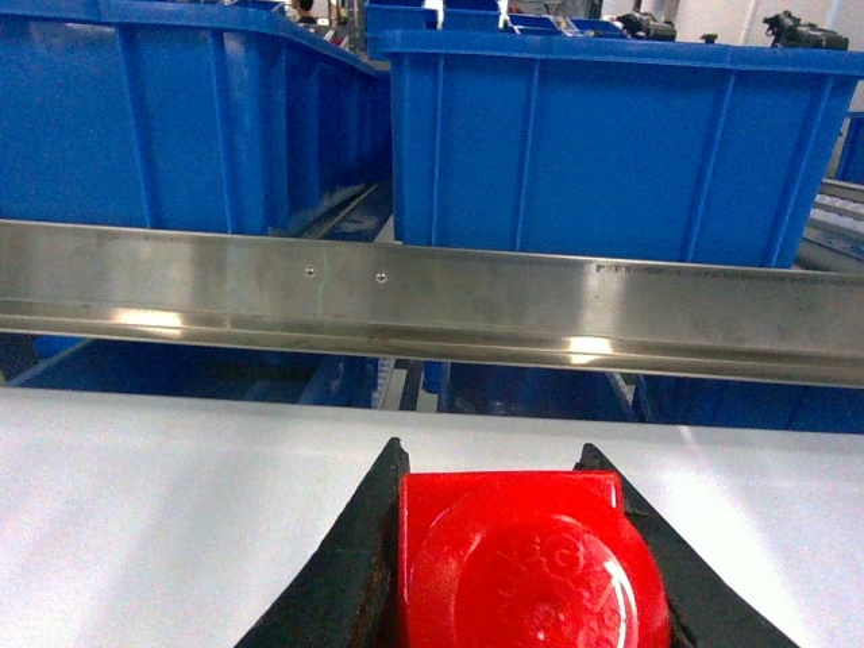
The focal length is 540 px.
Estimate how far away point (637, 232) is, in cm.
42.1
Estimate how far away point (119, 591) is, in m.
0.361
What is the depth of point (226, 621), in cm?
34.7
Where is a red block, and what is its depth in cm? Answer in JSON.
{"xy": [519, 562], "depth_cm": 6.3}
